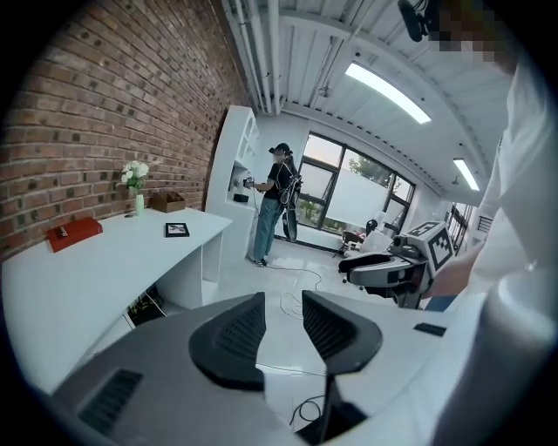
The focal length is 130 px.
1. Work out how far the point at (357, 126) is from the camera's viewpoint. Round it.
approximately 2.3 m
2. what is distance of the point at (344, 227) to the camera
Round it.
approximately 3.2 m
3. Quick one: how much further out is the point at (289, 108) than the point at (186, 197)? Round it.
approximately 1.0 m
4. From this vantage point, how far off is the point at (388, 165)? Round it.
approximately 2.7 m
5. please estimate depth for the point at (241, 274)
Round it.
approximately 1.5 m
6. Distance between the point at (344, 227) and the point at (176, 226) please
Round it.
approximately 3.4 m
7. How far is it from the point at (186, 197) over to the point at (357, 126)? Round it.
approximately 3.5 m
